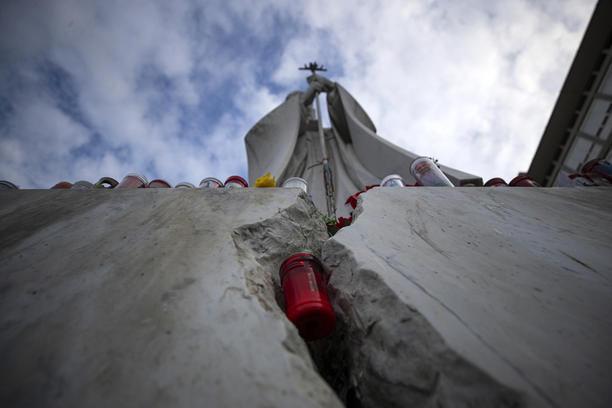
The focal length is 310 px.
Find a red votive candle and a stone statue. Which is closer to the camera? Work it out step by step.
Red votive candle: pixel (307, 296), depth ≈ 46.2 cm
Stone statue: pixel (343, 148), depth ≈ 215.4 cm
Comparison: 46.2 < 215.4
Answer: red votive candle
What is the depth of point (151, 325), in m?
0.39
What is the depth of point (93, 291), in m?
0.43
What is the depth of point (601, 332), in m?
0.38
